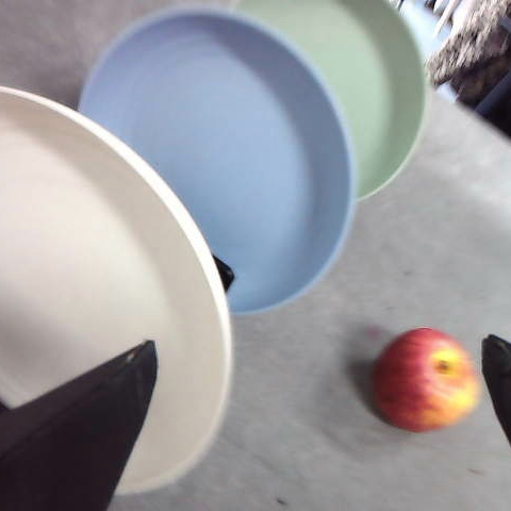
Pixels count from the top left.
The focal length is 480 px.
After a 40 cm push forward along its pointing axis, is the end effector still shy of the blue plate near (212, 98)?
nope
State the distance between the gripper fingertips and the apple.
around 23.3 cm
How far do the fingertips need to slide left or right to match up with the blue plate?
left: 7.2 cm
